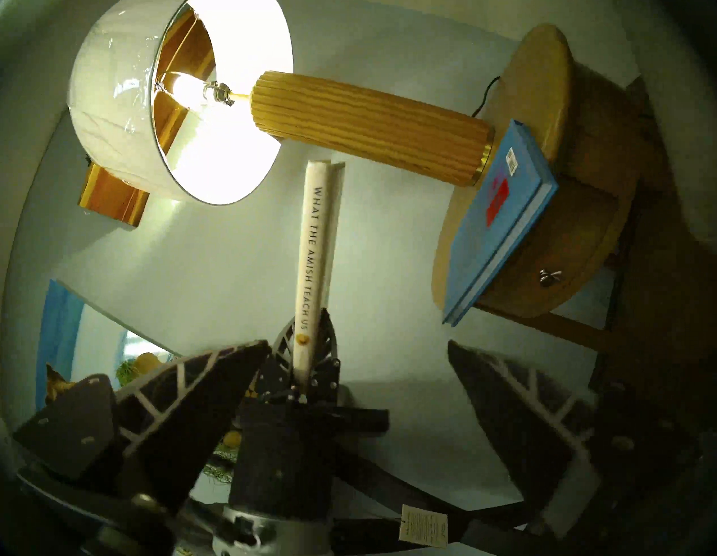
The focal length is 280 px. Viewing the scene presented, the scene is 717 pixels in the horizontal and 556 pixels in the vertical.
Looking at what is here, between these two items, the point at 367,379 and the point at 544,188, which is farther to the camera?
the point at 367,379

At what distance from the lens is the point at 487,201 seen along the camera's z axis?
1.031 feet

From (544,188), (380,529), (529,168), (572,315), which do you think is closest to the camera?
(544,188)

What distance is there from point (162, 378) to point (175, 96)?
2.295ft

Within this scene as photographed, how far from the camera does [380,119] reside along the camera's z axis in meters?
0.433

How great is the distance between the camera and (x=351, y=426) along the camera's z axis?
0.208 meters

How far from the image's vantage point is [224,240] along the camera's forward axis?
0.843 metres

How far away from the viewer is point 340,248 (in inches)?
32.53

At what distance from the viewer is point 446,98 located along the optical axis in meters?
0.862

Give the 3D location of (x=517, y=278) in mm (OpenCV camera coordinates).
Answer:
(193, 1, 324)

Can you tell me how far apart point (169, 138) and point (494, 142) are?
104.8cm

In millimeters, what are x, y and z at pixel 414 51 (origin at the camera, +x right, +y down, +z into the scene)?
(204, -818, 887)

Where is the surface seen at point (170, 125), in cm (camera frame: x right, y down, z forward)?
(-67.3, -54.4, 86.3)

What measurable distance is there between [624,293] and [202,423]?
3.577 ft

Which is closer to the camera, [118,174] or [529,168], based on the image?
[529,168]

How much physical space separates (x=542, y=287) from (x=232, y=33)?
0.844 m

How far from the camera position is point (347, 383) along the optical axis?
2.570 ft

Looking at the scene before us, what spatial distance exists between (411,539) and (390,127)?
2.421ft

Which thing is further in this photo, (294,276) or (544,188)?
(294,276)

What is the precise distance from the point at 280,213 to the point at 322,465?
77.2 centimetres

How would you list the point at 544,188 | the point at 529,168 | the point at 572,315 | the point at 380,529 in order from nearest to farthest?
the point at 544,188 → the point at 529,168 → the point at 380,529 → the point at 572,315

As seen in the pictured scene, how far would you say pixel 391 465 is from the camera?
749 mm

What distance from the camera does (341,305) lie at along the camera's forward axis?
810 millimetres
